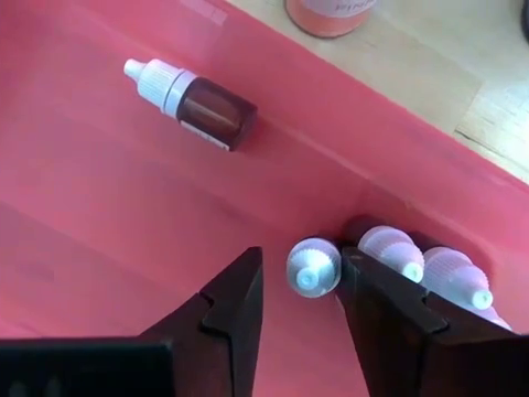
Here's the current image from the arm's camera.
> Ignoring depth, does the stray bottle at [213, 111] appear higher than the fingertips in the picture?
Yes.
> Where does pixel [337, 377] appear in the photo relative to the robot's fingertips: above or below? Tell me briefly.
In the photo, pixel [337, 377] is below the robot's fingertips.
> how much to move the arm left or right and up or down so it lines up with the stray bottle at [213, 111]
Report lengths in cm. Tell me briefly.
Translate 3 cm left and 4 cm up.
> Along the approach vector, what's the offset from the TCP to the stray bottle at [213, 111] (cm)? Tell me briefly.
3 cm more.
